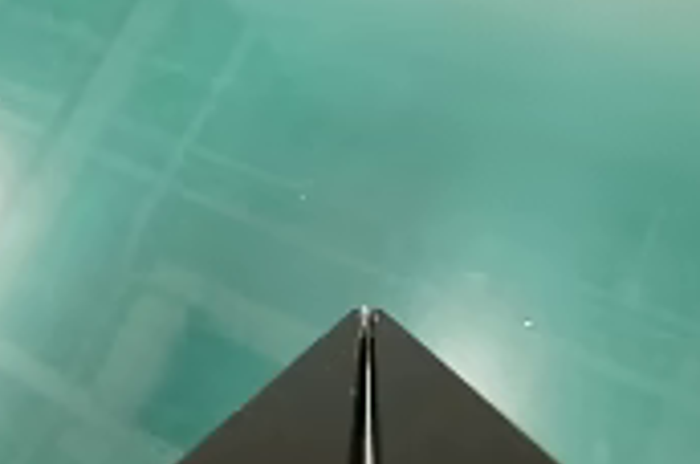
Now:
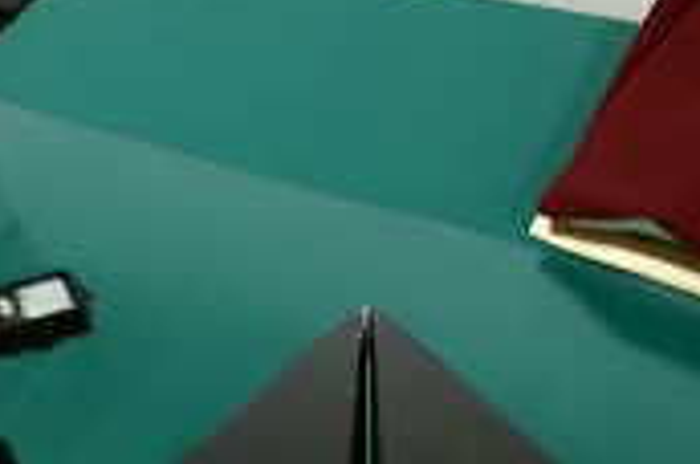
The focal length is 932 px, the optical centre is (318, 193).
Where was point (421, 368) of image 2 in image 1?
on the gripper
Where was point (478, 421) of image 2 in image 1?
on the gripper
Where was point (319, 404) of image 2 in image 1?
on the gripper
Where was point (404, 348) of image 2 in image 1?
on the gripper
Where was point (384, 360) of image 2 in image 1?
on the gripper
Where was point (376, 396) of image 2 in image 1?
on the gripper
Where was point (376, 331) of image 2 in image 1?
on the gripper
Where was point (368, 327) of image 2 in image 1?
on the gripper
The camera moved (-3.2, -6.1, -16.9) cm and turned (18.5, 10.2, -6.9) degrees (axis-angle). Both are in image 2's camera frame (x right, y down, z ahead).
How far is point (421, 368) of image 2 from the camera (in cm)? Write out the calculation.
In image 1: it moves with the camera, so can't triangulate
Depth by eye: about 13.8 cm
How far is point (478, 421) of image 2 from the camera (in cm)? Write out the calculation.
In image 1: it moves with the camera, so can't triangulate
Depth by eye: about 12.0 cm
